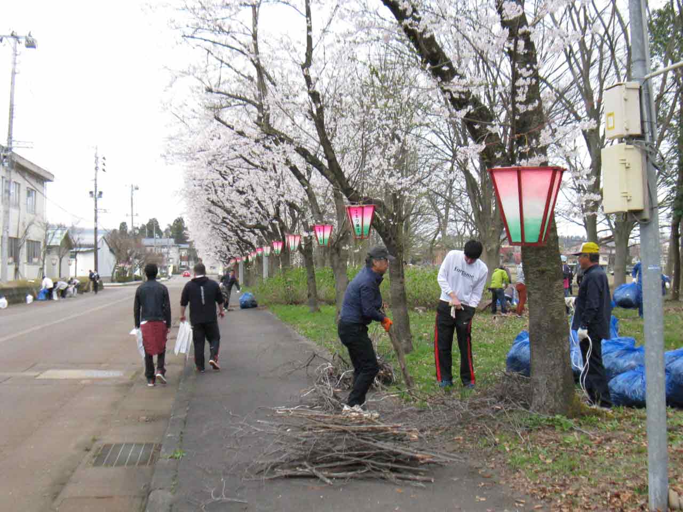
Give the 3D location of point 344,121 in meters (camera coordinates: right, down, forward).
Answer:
(0.07, -3.25, 15.37)

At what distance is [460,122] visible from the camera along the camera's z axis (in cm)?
1472

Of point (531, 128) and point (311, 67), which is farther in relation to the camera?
point (311, 67)

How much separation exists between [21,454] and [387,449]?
3.57m

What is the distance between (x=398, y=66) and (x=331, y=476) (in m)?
10.8

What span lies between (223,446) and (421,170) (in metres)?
14.9

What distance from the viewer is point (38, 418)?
7398mm

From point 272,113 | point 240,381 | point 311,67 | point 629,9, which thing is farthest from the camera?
point 272,113

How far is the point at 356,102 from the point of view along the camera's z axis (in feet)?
46.8

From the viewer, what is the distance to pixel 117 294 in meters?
42.6

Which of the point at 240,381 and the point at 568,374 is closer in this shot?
the point at 568,374

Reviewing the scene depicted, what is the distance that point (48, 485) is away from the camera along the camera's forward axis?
5.19 m

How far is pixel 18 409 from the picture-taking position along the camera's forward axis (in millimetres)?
7777

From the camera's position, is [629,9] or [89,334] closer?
[629,9]

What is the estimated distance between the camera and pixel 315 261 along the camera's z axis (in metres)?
42.9

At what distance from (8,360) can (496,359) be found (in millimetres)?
8832

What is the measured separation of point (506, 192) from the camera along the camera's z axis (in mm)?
5324

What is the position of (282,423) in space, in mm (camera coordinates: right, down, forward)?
(-516, 1450, 5500)

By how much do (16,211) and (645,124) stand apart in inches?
1974

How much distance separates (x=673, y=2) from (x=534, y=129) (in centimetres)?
1452

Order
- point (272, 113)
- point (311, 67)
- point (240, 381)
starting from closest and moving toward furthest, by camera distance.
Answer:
point (240, 381) < point (311, 67) < point (272, 113)

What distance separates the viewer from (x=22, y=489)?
5055mm

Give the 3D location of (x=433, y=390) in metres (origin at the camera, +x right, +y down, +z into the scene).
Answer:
(1.05, 1.53, 7.25)
